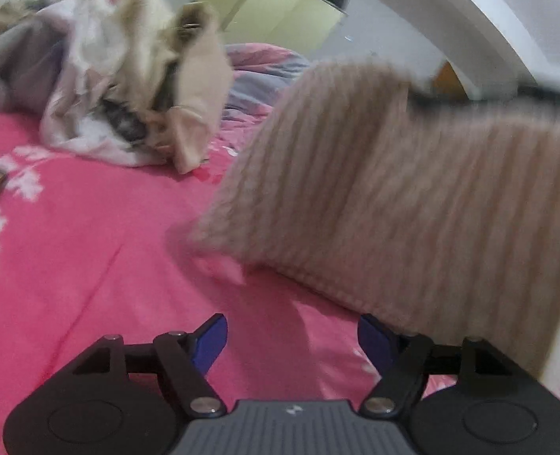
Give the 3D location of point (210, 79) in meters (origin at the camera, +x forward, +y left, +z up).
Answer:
(0.375, 0.100, 0.211)

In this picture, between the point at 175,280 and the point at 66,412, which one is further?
the point at 175,280

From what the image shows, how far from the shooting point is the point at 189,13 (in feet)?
1.071

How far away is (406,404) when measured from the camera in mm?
57

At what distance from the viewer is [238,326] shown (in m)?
0.175

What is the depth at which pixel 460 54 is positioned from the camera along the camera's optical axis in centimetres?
223.9

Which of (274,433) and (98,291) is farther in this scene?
(98,291)

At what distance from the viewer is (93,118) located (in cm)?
29.5

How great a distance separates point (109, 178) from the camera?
0.252 metres

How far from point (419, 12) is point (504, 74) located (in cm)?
106.4

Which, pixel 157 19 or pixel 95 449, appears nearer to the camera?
pixel 95 449

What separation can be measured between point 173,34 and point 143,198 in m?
0.252

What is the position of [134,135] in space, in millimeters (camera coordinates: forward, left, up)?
(344, 192, 124)

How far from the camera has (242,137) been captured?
2.621 ft

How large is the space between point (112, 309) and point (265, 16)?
231.1 centimetres

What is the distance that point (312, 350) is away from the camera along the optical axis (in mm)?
190

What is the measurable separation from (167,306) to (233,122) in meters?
0.770

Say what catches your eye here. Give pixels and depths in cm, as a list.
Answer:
- bright pink bedsheet (73, 256): 14.3 cm
- pale yellow-green wardrobe (275, 19): 180.8 cm
